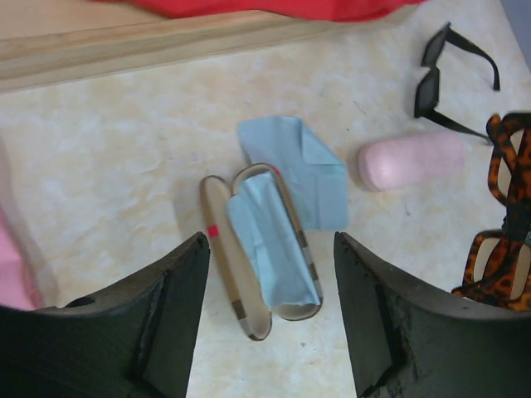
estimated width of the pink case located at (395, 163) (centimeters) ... 6
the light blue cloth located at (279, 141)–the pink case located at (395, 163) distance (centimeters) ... 14
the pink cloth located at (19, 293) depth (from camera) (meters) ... 0.25
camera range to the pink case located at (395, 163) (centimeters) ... 38
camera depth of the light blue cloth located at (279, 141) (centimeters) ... 38
